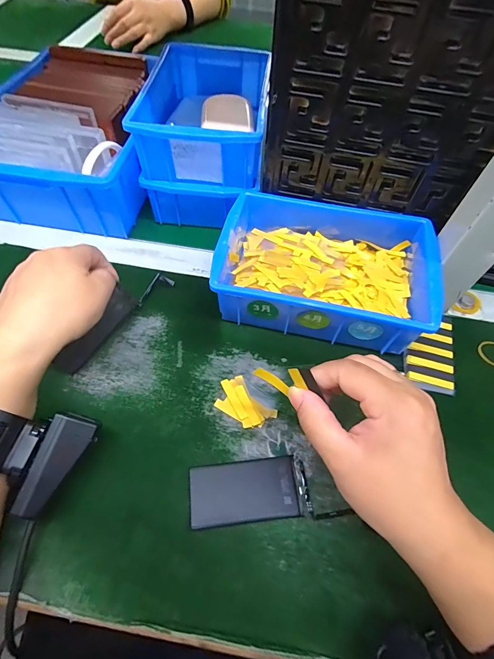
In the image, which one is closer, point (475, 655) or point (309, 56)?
point (475, 655)

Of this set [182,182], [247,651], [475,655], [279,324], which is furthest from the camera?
[182,182]

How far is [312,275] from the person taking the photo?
1.094ft

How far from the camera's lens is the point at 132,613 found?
21.9 centimetres

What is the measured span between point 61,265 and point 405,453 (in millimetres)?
254

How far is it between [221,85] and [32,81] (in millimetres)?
251

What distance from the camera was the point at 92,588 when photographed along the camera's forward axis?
226 mm

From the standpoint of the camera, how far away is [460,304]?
36.3 centimetres

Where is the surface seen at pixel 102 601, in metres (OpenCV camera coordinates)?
(-0.096, 0.180, 0.223)

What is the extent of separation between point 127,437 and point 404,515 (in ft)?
0.687

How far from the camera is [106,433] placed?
0.923 feet

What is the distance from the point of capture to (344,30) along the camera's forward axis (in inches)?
9.06

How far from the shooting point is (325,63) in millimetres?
249

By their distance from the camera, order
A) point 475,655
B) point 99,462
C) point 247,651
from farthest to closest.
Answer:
point 99,462 > point 247,651 > point 475,655

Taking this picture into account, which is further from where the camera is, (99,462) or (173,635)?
(99,462)

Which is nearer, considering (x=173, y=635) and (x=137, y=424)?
(x=173, y=635)

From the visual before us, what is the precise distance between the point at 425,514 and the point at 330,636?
0.392ft

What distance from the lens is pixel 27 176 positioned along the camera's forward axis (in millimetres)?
337

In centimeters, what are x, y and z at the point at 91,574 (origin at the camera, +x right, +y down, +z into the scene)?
(-10.6, 16.8, 23.0)

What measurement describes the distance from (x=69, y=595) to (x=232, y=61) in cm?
56.5

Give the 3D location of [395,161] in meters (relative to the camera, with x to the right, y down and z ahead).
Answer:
(0.132, -0.149, 0.298)

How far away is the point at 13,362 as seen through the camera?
213mm
